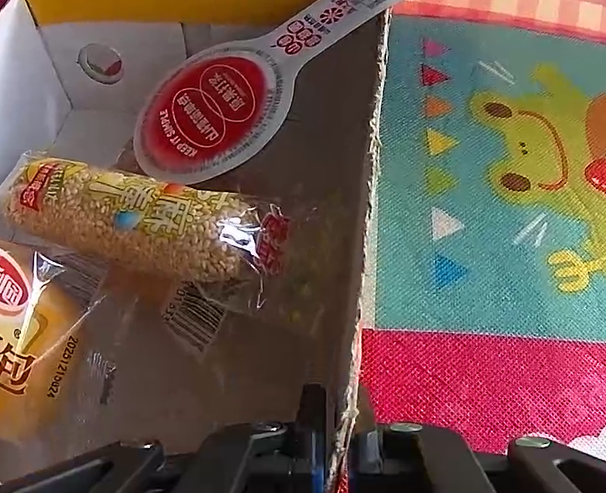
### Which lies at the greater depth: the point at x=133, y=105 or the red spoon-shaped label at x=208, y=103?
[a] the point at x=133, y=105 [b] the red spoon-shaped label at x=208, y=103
[a] the point at x=133, y=105

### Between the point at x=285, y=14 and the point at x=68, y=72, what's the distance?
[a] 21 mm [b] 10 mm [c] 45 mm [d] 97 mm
[d] 97 mm

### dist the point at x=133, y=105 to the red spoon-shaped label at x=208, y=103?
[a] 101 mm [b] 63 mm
[b] 63 mm

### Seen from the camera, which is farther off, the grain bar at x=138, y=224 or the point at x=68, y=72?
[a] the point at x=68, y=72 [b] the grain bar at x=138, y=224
[a] the point at x=68, y=72

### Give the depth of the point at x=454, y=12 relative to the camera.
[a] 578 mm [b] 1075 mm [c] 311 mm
[c] 311 mm

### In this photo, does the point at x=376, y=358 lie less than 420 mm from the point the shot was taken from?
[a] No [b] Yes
[b] Yes

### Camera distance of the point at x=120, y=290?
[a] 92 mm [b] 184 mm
[b] 184 mm

